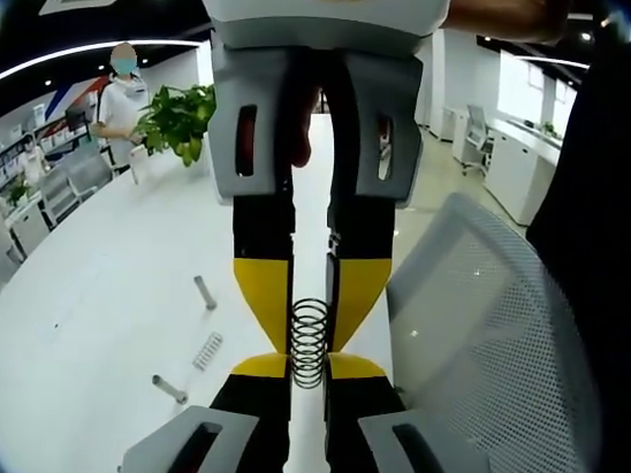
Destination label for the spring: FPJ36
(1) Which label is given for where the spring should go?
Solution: The spring should go to the place labelled FPJ36.
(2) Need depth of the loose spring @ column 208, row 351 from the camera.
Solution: approx. 10.0 inches
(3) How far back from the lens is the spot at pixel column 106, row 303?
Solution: approx. 12.0 inches
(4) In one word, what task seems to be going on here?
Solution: Assembly
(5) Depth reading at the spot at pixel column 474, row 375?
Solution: approx. 7.5 inches
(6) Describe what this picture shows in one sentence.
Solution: A gripper with yellow and black fingers holds a dark spring over a white table with two metal pins and another spring lying on it, in a bright office.
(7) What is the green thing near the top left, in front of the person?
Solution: It is a leafy green plant.
